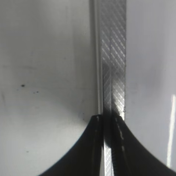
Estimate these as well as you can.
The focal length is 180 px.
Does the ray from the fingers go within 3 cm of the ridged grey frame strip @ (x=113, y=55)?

No.

